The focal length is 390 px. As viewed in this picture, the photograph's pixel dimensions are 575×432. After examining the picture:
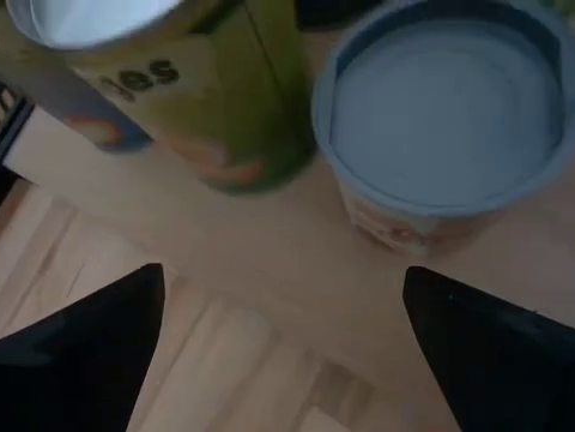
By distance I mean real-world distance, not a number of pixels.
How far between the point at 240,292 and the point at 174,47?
0.103m

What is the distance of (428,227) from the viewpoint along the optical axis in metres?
0.107

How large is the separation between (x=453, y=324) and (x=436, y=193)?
0.104 feet

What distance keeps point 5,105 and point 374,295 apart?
0.919 feet

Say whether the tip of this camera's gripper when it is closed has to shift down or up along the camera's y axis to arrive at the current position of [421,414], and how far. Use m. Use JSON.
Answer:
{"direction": "down", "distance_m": 0.047}

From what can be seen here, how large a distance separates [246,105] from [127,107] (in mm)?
32

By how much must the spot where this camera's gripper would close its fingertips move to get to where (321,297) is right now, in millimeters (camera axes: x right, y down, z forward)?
(11, 11, 42)

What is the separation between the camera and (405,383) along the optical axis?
137 millimetres

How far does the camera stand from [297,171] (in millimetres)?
163

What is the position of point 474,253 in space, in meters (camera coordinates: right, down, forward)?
(0.067, 0.014, 0.144)

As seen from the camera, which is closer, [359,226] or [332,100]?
[332,100]

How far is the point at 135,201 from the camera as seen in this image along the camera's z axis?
18.3cm

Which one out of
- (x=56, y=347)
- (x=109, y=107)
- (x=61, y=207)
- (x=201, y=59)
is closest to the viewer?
(x=56, y=347)

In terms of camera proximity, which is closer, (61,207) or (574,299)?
(574,299)

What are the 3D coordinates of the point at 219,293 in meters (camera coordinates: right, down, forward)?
(-0.029, 0.033, 0.161)

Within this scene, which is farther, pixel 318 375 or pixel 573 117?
pixel 318 375

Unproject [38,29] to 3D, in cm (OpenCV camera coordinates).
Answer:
(-5.9, -4.4, 8.7)

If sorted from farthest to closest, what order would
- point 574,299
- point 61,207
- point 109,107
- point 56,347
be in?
point 61,207
point 109,107
point 574,299
point 56,347

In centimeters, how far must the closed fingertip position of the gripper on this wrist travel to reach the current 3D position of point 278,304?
4.7

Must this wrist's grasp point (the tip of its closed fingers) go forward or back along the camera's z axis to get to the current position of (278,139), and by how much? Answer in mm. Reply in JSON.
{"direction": "forward", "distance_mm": 24}

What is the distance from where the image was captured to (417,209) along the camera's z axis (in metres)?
0.096

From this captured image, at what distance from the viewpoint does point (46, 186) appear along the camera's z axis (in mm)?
199

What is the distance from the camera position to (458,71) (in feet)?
0.354

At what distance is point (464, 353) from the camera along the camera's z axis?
8.5 centimetres

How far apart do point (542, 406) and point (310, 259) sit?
0.097 metres

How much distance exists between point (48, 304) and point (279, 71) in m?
0.215

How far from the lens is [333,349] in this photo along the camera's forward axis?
0.145 metres
